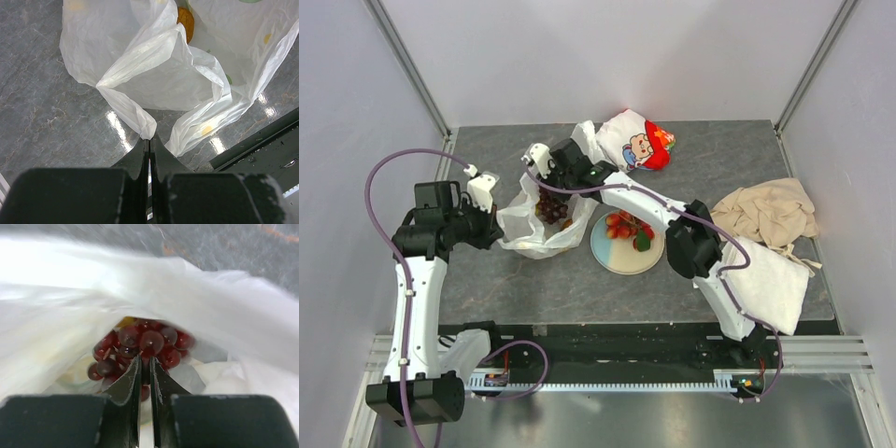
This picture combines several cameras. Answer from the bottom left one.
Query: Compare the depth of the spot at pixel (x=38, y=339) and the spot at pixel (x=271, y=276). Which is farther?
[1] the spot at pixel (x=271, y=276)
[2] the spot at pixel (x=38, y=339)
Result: 1
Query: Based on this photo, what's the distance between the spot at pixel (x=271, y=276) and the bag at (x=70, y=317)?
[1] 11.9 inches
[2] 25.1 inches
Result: 1
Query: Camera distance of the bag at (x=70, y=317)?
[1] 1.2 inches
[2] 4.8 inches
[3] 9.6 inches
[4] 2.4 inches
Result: 3
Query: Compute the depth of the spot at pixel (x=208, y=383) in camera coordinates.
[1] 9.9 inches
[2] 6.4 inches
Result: 1
